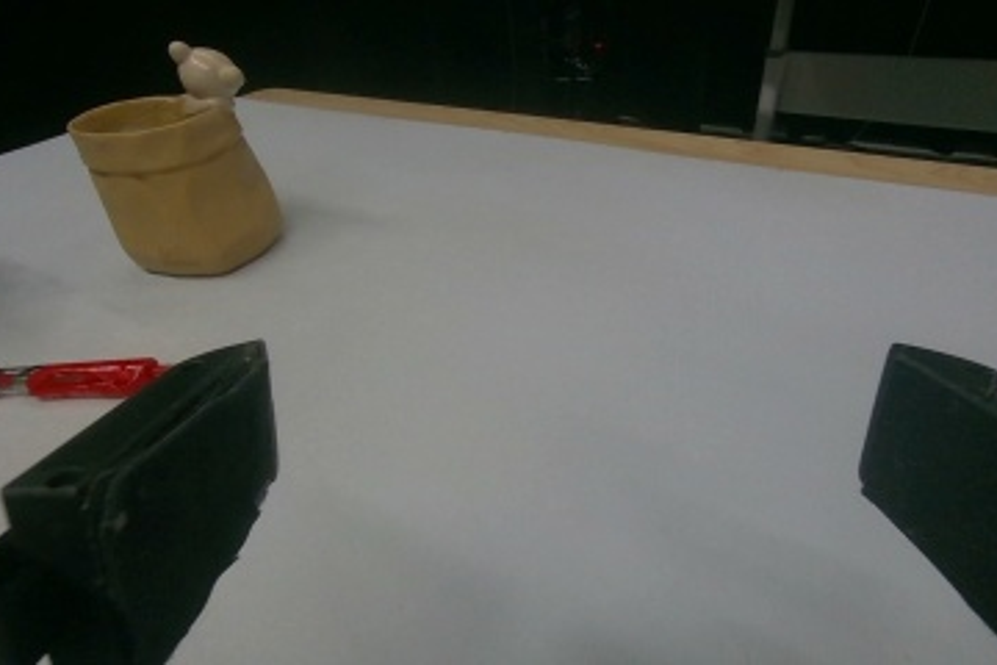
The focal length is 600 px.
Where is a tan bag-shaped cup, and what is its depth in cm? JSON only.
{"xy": [178, 178], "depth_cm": 28.9}
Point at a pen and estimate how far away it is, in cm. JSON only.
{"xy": [37, 378], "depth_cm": 24.2}
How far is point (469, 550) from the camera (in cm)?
17.6
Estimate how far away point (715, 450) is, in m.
0.199
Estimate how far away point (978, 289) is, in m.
0.259
